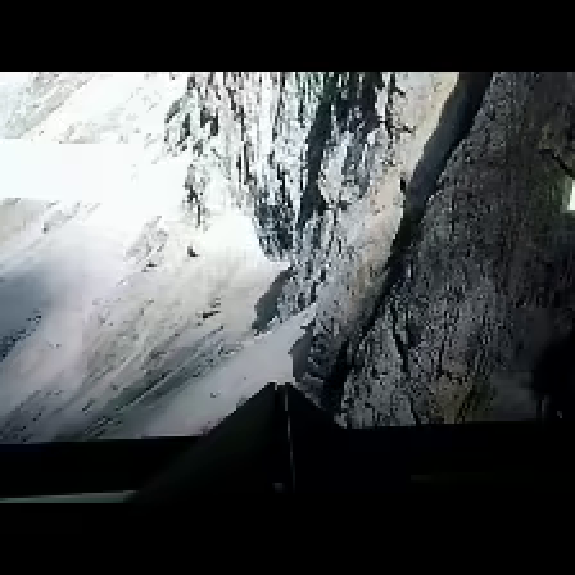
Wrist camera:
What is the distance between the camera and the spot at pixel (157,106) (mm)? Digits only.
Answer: 362
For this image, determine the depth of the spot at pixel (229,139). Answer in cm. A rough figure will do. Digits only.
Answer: 37
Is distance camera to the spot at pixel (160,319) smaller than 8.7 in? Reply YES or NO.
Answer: NO.
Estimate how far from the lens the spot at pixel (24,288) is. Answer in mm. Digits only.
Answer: 390
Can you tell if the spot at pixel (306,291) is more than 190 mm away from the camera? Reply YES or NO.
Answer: YES.
